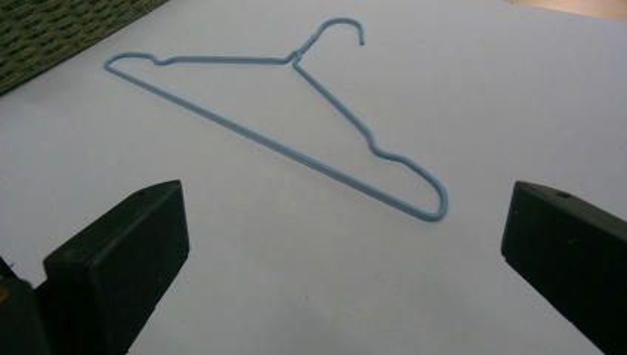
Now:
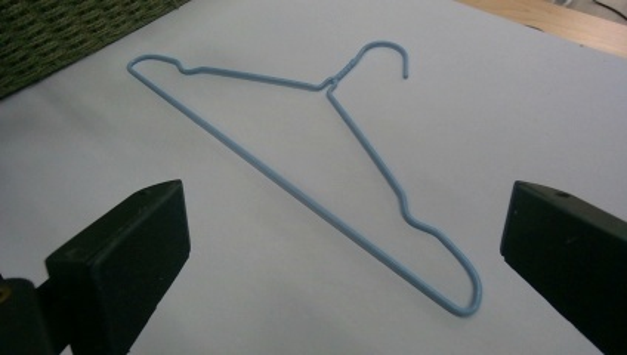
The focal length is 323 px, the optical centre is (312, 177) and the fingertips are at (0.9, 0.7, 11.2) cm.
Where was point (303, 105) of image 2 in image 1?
[273, 77]
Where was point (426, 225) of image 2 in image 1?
[393, 154]
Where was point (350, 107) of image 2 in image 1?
[315, 73]
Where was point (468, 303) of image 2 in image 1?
[436, 210]
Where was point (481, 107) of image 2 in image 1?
[432, 59]
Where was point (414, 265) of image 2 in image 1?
[386, 187]
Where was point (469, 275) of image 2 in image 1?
[435, 188]
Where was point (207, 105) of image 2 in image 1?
[185, 88]
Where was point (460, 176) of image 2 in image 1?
[419, 114]
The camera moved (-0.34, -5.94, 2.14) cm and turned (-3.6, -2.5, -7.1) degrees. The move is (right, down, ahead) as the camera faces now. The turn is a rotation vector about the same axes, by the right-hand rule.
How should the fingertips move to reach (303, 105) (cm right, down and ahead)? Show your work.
Same point in image 1: (273, 77)
Lens distortion: small
Without the rotation = (273, 77) rotated by (3.6, 2.5, 7.1) degrees = (301, 51)
Parallax in y = 51 − 105 = -54 px
Pixels from centre = 51 − 177 = -126 px
Depth = (focal length × move down − pixels from centre × move ahead) ÷ parallax = (323 × (-5.94) − (-126) × 2.14) ÷ (-54) = (-1918.62 − (-269.64)) ÷ (-54) = -1648.98 ÷ (-54) = 30.5 cm
Right of the camera = (x − centre x) × depth ÷ focal length = (303 − 312) × 30.5 ÷ 323 = -0.8 cm
Down from the camera = (y − centre y) × depth ÷ focal length = (105 − 177) × 30.5 ÷ 323 = -6.8 cm
Offset = (right, down, depth) − fingertips = (-0.8, -6.8, 30.5) − (0.9, 0.7, 11.2) = (-1.7, -7.5, 19.3) cm
Would closing now pinch that exact spot? no
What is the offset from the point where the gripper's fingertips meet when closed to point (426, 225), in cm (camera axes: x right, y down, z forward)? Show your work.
Same point in image 1: (393, 154)
Lens distortion: small
Without the rotation = (393, 154) rotated by (3.6, 2.5, 7.1) degrees = (412, 144)
Parallax in y = 144 − 225 = -81 px
Pixels from centre = 144 − 177 = -33 px
Depth = (focal length × move down − pixels from centre × move ahead) ÷ parallax = (323 × (-5.94) − (-33) × 2.14) ÷ (-81) = (-1918.62 − (-70.62)) ÷ (-81) = -1848 ÷ (-81) = 22.8 cm
Right of the camera = (x − centre x) × depth ÷ focal length = (426 − 312) × 22.8 ÷ 323 = 8.0 cm
Down from the camera = (y − centre y) × depth ÷ focal length = (225 − 177) × 22.8 ÷ 323 = 3.4 cm
Offset = (right, down, depth) − fingertips = (8.0, 3.4, 22.8) − (0.9, 0.7, 11.2) = (7.1, 2.7, 11.6) cm
Would closing now pinch that exact spot? no
